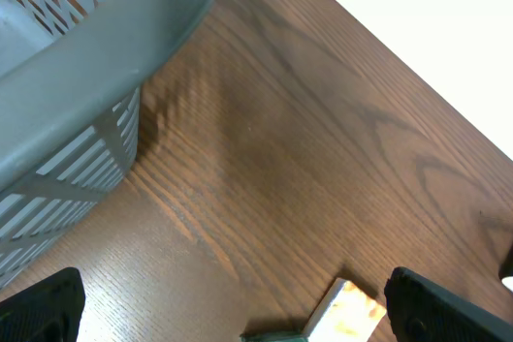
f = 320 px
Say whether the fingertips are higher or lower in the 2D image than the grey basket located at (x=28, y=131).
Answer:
In the 2D image, the fingertips appear lower than the grey basket located at (x=28, y=131).
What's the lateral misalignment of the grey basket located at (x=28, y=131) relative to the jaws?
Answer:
Best guess: 5 cm left.
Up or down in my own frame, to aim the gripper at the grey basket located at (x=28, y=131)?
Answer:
The gripper should go up.
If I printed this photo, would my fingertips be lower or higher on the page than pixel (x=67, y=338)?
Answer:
The fingertips are higher in the photo.
